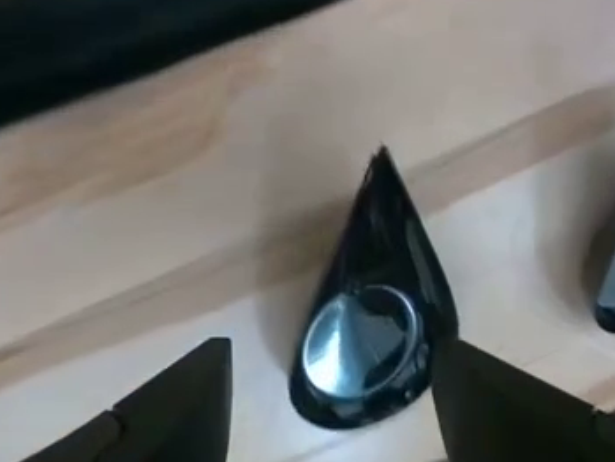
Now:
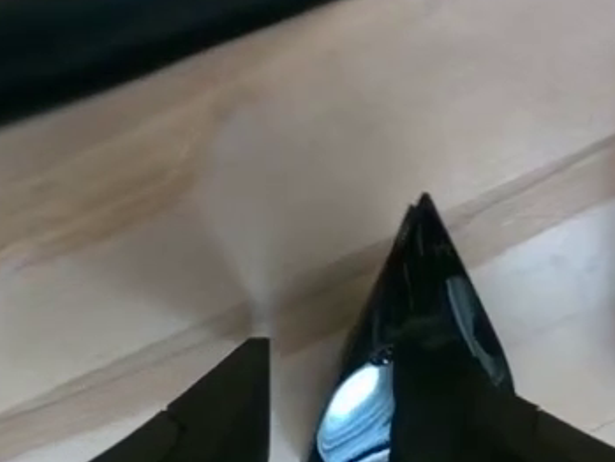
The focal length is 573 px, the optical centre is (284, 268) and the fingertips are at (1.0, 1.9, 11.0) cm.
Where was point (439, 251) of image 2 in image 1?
[398, 202]
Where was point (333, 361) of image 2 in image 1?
[315, 291]
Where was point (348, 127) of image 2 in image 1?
[333, 99]
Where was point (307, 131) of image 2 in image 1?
[302, 101]
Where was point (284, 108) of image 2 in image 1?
[286, 81]
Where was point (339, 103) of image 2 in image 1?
[327, 79]
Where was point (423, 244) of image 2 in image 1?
[385, 196]
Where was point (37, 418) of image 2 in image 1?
[83, 328]
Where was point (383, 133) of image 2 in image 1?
[359, 105]
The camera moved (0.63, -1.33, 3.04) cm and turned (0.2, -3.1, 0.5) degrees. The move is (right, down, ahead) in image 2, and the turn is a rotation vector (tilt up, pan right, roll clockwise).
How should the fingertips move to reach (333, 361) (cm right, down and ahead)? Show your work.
In image 1: (315, 291)
Lens distortion: small
Corrected for the turn = (315, 291) rotated by (-0.2, 3.1, -0.5) degrees = (346, 293)
Disparity in y = 293 - 361 = -68 px
Pixels from centre = 293 - 268 = 25 px
Depth = (focal length * move down - pixels from centre * move ahead) / disparity = (573 * (-1.33) - 25 * 3.04) / (-68) = (-762.09 - 76) / (-68) = -838.09 / (-68) = 12.3 cm
Right of the camera = (x - centre x) * depth / focal length = (333 - 284) * 12.3 / 573 = 1.1 cm
Down from the camera = (y - centre y) * depth / focal length = (361 - 268) * 12.3 / 573 = 2.0 cm
Offset = (right, down, depth) - fingertips = (1.1, 2.0, 12.3) - (1.0, 1.9, 11.0) = (0.1, 0.1, 1.3) cm
Between the fingers? maybe
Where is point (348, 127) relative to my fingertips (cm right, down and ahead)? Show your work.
In image 1: (333, 99)
Lens distortion: small
Corrected for the turn = (333, 99) rotated by (-0.2, 3.1, -0.5) degrees = (363, 100)
Disparity in y = 100 - 127 = -27 px
Pixels from centre = 100 - 268 = -168 px
Depth = (focal length * move down - pixels from centre * move ahead) / disparity = (573 * (-1.33) - (-168) * 3.04) / (-27) = (-762.09 - (-510.72)) / (-27) = -251.37 / (-27) = 9.3 cm
Right of the camera = (x - centre x) * depth / focal length = (348 - 284) * 9.3 / 573 = 1.0 cm
Down from the camera = (y - centre y) * depth / focal length = (127 - 268) * 9.3 / 573 = -2.3 cm
Offset = (right, down, depth) - fingertips = (1.0, -2.3, 9.3) - (1.0, 1.9, 11.0) = (0.0, -4.2, -1.7) cm
Between the fingers? no
